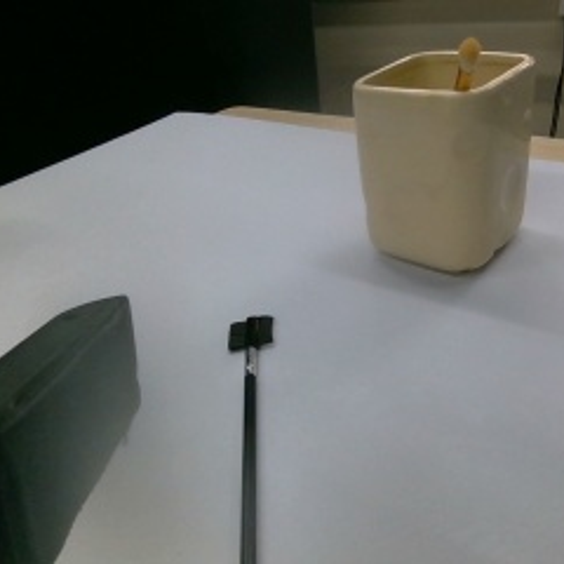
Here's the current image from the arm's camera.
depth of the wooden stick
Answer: Approx. 22.9 cm.
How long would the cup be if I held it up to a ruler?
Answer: Approx. 13.8 cm.
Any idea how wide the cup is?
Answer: Approx. 9.5 cm.
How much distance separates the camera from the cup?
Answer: Approx. 26.4 cm.
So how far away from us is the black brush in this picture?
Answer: Approx. 23.0 cm.
